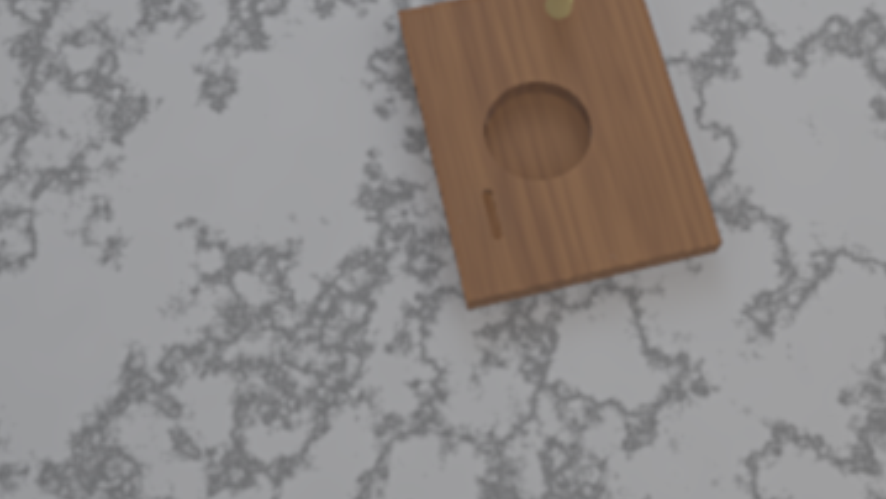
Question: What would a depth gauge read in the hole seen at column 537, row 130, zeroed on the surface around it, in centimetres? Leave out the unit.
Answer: 1

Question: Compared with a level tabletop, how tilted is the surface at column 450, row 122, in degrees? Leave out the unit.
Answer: 0

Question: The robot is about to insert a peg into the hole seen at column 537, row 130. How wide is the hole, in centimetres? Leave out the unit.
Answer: 5

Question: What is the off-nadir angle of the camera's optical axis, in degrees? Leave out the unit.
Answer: 18

